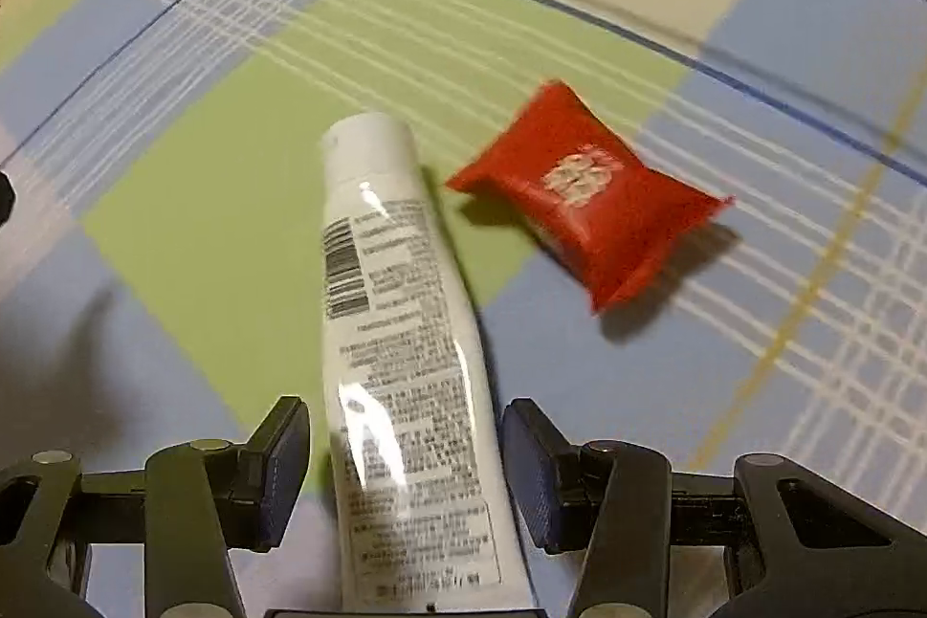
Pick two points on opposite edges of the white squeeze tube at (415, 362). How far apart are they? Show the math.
Actual size: about 3.4 cm
Edge pixels: (322, 371), (484, 357)
Size in pixels = sqrt((484 - 322)^2 + (371 - 357)^2) = 163 px
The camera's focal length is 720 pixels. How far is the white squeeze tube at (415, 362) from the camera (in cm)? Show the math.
Depth = focal length * actual size / size in pixels = 720 * 3.4 / 163 = 15.0 cm
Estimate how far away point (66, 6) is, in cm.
34.4
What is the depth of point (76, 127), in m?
0.28
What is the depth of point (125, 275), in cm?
23.1
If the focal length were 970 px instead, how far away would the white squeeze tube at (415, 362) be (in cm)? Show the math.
Depth = focal length * actual size / size in pixels = 970 * 3.4 / 163 = 20.2 cm
